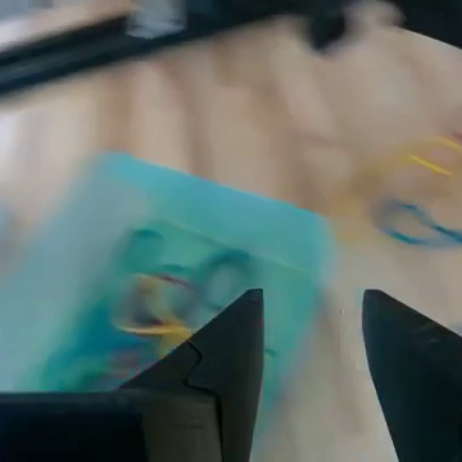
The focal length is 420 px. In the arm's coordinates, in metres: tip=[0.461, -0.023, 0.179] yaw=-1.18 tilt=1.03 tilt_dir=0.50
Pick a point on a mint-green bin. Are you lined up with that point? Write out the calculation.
Mint-green bin: at (128, 194)
Going straight down, the gripper lands at: (347, 442)
Error right in the picture ~ -0.153 m
Error up in the picture ~ 0.179 m
Picture right, in the arm's axes = (cos(yaw), sin(yaw)) = (cos(-1.18), sin(-1.18)) = (0.381, -0.925)
Picture up, in the arm's axes = (-sin(yaw), cos(yaw)) = (0.925, 0.381)
Move = error right * picture right + error up * picture up = -0.153 * (0.381, -0.925) + 0.179 * (0.925, 0.381) = (0.107, 0.210) m
Target = tip + move = (0.461, -0.023) + (0.107, 0.210) = (0.568, 0.187) m
Length of the move = sqrt(0.107**2 + 0.210**2) = 0.236 m
Lined up (within 0.02 m)? 0.236 >= 0.02, so no
